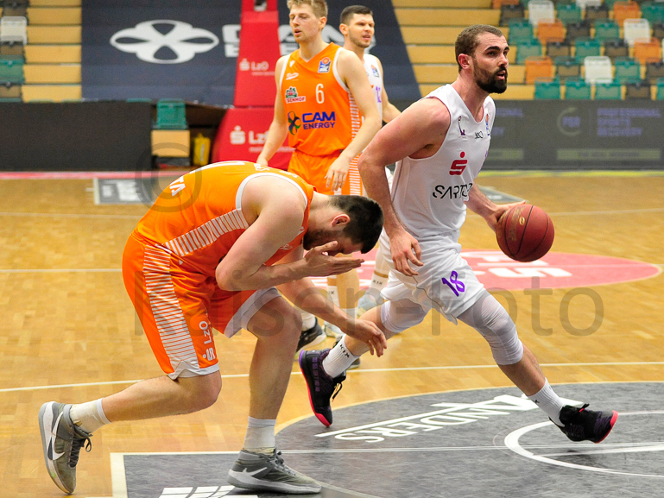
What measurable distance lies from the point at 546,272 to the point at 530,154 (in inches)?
401

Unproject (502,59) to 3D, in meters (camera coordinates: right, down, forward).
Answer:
(0.70, -0.77, 4.27)

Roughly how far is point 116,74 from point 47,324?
1473 cm

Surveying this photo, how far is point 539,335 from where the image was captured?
679 cm

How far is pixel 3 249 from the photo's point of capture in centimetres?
1033

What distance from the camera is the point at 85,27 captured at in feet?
71.5

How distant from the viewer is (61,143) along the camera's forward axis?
18.0 meters

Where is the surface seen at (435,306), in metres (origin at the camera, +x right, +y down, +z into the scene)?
(0.45, 0.25, 4.52)

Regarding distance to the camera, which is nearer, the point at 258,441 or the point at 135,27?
the point at 258,441

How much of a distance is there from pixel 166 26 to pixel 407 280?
18740mm

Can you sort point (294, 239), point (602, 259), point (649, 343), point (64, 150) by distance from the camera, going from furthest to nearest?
point (64, 150) > point (602, 259) > point (649, 343) > point (294, 239)

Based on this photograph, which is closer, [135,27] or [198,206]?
[198,206]

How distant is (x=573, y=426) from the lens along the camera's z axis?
14.6 feet

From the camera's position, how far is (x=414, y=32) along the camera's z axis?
22.3 metres

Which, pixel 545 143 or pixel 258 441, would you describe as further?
pixel 545 143

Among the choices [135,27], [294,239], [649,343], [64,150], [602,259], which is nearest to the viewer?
[294,239]

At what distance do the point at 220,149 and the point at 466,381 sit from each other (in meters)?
10.6

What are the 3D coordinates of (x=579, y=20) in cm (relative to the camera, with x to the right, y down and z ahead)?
(529, -489, 2231)

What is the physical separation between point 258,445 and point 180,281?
69 cm

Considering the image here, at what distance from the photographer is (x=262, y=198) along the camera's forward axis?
12.1 feet

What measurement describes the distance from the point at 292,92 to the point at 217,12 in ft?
53.6

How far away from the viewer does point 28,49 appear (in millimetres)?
20903

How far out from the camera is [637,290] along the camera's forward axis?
27.0ft
